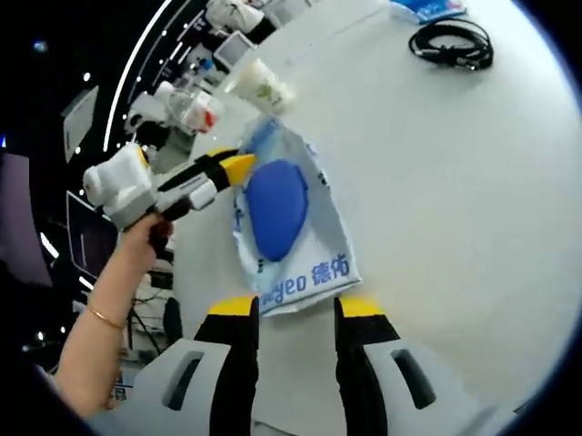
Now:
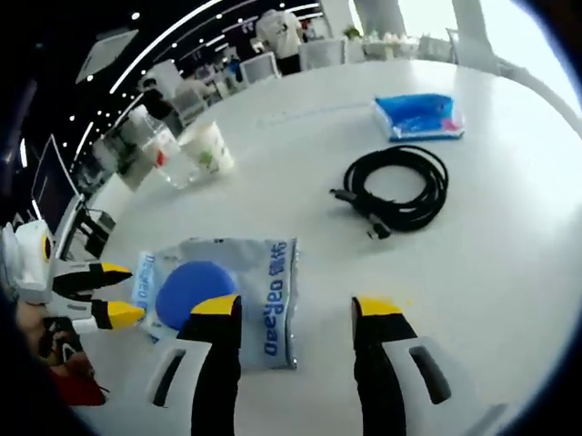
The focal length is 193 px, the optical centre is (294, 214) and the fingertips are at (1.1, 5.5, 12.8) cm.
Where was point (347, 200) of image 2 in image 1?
[432, 57]
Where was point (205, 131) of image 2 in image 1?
[254, 64]
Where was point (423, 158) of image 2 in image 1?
[456, 27]
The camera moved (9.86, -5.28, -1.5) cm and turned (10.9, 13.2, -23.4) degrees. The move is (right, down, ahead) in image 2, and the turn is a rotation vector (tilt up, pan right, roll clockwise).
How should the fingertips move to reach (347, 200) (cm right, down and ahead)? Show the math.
In image 1: (432, 57)
Lens distortion: too large to triangulate
Depth ~ 15.9 cm
Right of the camera = (x - centre x) * depth / focal length = (347 - 294) * 15.9 / 193 = 4.4 cm
Down from the camera = (y - centre y) * depth / focal length = (200 - 214) * 15.9 / 193 = -1.2 cm
Offset = (right, down, depth) - fingertips = (4.4, -1.2, 15.9) - (1.1, 5.5, 12.8) = (3.3, -6.7, 3.1) cm
Between the fingers? no
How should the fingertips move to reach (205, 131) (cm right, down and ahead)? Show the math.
In image 1: (254, 64)
Lens distortion: too large to triangulate
Depth ~ 22.8 cm
Right of the camera ~ -12.2 cm
Down from the camera ~ -11.5 cm
Offset = (right, down, depth) - fingertips = (-12.2, -11.5, 22.8) - (1.1, 5.5, 12.8) = (-13.3, -17.0, 10.0) cm
Between the fingers? no
